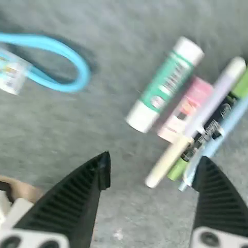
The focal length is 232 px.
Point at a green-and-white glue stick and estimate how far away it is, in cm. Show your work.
Position in the image: (165, 85)
Opposite edges: (135, 129), (193, 43)
Apparent size = sqrt((193 - 135)**2 + (129 - 43)**2) = 104 px
Actual size ~ 8.3 cm
Distance from the camera = focal length * actual size / apparent size = 232 * 8.3 / 104 = 18.5 cm
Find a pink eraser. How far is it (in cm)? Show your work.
Position in the image: (188, 105)
Opposite edges: (164, 139), (205, 81)
Apparent size = sqrt((205 - 164)**2 + (139 - 81)**2) = 71 px
Actual size ~ 6.0 cm
Distance from the camera = focal length * actual size / apparent size = 232 * 6.0 / 71 = 19.6 cm
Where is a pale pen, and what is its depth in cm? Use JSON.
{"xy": [202, 118], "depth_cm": 20.3}
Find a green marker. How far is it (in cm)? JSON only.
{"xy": [238, 90], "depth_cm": 19.8}
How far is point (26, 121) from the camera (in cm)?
21.0
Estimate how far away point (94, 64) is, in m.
0.194
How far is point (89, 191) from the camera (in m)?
0.102
